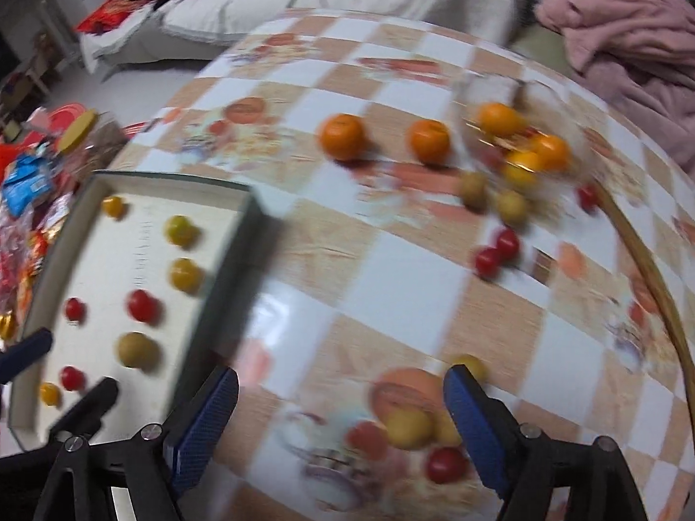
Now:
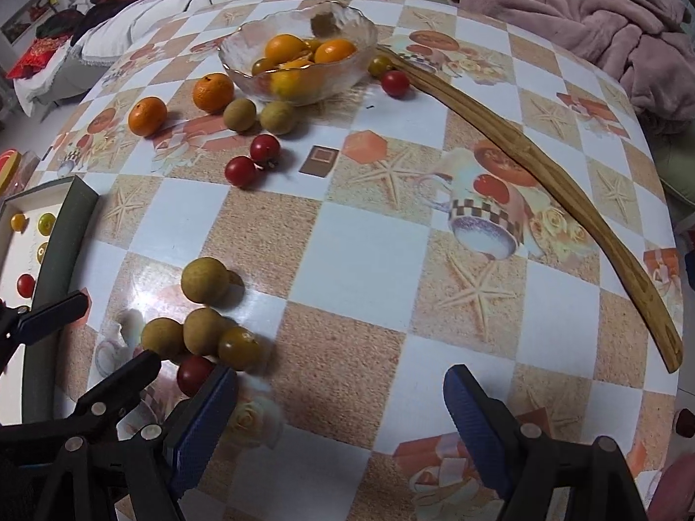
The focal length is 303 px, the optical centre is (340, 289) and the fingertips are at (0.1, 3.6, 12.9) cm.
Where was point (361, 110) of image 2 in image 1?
[563, 217]
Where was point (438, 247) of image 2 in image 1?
[607, 362]
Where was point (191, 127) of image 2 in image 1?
[401, 173]
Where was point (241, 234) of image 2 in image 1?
[482, 327]
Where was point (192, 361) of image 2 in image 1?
[445, 454]
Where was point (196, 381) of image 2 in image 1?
[448, 473]
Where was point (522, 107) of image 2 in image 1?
[654, 235]
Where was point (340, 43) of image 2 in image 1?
[558, 143]
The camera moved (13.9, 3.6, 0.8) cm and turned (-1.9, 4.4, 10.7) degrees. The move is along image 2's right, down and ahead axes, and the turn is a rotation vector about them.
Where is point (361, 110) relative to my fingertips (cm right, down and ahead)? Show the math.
Match in image 1: (563, 217)
Lens distortion: too large to triangulate
Estimated depth ≈ 19.8 cm
Right of the camera ≈ 1.6 cm
Down from the camera ≈ -13.4 cm
Offset = (right, down, depth) − fingertips = (1.6, -13.4, 19.8) − (0.1, 3.6, 12.9) = (1.5, -17.0, 6.9) cm
If I closed now, would that point be between the fingertips? no
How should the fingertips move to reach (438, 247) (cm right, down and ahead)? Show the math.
Match in image 1: (607, 362)
Lens distortion: too large to triangulate
Estimated depth ≈ 16.5 cm
Right of the camera ≈ 5.6 cm
Down from the camera ≈ -2.4 cm
Offset = (right, down, depth) − fingertips = (5.6, -2.4, 16.5) − (0.1, 3.6, 12.9) = (5.5, -6.0, 3.6) cm
If I closed now, would that point be between the fingertips? no
